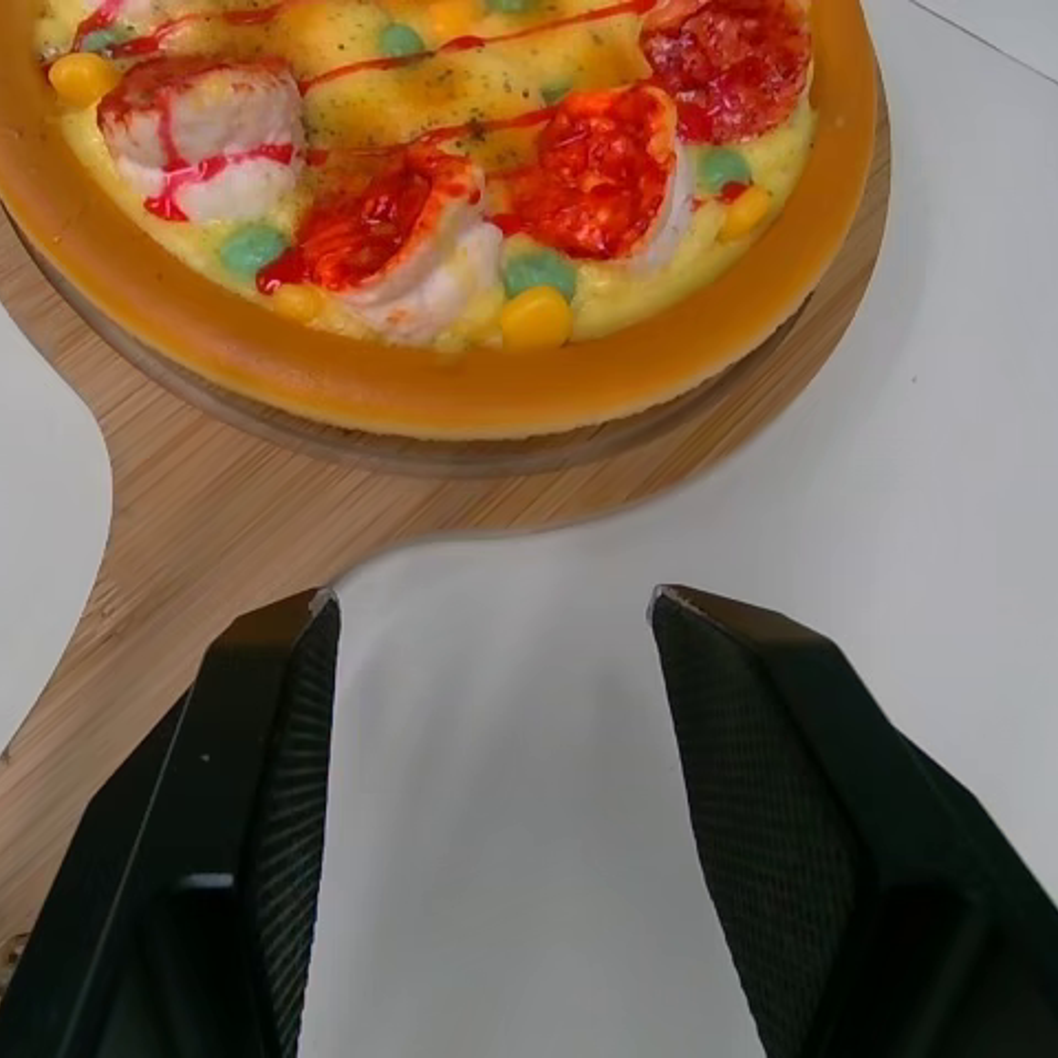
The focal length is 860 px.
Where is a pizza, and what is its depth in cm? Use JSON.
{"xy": [459, 177], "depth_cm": 13.1}
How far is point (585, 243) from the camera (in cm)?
14.4
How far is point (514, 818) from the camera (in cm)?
14.8
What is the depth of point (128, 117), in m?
0.130
